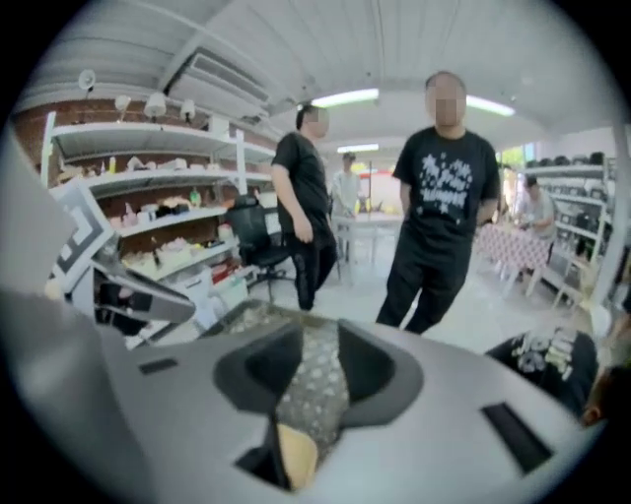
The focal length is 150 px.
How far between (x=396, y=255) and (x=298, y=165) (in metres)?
0.729

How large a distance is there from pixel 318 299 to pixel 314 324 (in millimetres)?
1156

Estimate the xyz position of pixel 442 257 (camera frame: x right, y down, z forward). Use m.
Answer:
(0.517, 0.044, 0.521)

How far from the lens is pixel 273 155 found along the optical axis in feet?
7.397

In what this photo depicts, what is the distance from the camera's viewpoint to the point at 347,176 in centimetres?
199.7

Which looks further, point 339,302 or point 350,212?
point 350,212

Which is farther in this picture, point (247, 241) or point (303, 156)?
point (247, 241)

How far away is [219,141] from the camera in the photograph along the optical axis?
1312 millimetres

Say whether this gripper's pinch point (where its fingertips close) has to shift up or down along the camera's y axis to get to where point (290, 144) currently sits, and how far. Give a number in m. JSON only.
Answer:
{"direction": "up", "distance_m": 0.630}

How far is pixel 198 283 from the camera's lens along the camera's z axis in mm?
1115

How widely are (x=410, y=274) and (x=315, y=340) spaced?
0.500m

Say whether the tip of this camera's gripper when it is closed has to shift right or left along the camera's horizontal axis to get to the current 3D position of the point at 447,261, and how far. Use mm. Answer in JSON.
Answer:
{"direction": "right", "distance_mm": 545}

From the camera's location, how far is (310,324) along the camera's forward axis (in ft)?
1.486

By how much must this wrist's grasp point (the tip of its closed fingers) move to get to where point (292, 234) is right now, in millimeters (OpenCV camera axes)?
(-168, -132, 815)

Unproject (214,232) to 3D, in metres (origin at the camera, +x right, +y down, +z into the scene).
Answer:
(-1.628, -0.221, 1.991)

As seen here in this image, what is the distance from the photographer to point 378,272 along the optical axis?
6.777ft

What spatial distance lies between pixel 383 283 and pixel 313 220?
1.378m

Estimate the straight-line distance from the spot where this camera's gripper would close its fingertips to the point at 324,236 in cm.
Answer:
90.6

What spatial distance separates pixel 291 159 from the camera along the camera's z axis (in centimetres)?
73.8

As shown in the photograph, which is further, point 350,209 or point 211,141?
point 350,209

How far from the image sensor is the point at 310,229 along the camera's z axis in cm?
79.5

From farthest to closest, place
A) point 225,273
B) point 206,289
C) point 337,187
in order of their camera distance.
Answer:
point 337,187
point 225,273
point 206,289

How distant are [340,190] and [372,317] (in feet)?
5.532

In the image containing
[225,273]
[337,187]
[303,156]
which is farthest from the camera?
[337,187]

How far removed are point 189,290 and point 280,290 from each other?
3.190 feet

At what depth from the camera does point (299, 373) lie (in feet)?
0.964

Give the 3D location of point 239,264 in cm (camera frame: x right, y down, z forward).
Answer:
(-107.1, 22.8, 180.5)
